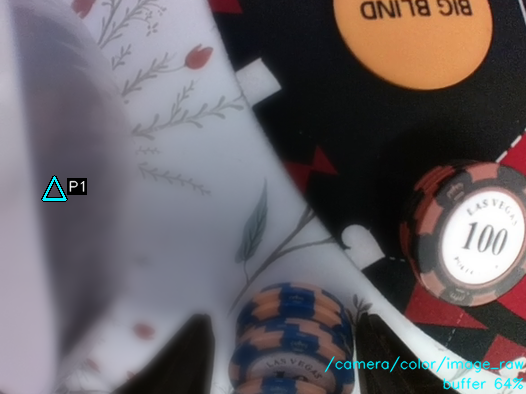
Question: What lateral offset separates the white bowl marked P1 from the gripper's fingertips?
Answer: 33 mm left

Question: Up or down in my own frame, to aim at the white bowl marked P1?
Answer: up

